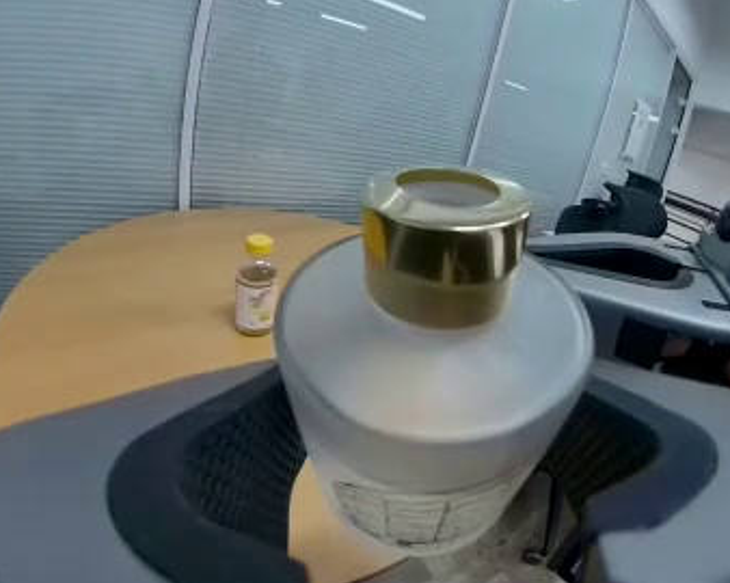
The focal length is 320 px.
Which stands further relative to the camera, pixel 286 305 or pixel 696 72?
pixel 696 72

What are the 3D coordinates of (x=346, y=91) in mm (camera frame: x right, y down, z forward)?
(-81, -644, 939)

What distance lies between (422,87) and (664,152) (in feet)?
10.529

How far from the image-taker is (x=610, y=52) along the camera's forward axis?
1240 millimetres

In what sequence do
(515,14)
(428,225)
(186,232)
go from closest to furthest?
(428,225)
(186,232)
(515,14)

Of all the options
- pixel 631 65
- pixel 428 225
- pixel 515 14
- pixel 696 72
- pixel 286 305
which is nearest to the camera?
pixel 428 225

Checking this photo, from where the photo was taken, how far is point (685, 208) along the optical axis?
256.1cm

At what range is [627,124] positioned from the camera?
1659 millimetres

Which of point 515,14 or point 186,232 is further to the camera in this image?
point 515,14

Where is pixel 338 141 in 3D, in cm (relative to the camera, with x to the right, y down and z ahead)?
(-10.5, -50.3, 103.5)

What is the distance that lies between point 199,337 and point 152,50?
30.49 inches

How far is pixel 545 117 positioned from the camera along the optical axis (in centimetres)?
131.6

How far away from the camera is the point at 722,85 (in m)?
1.659

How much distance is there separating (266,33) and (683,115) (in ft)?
13.376

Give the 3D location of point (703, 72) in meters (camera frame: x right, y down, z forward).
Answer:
(3.567, -2.110, 1.776)

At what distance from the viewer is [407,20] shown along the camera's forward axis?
2.780 feet

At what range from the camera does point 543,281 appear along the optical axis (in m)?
0.065

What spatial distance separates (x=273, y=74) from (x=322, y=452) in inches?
41.26

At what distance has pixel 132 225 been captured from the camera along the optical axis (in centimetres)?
80.0

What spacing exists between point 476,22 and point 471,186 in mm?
1378

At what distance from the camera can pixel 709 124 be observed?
2.042m

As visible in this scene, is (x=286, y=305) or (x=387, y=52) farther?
(x=387, y=52)

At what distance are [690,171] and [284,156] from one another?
4.310 m
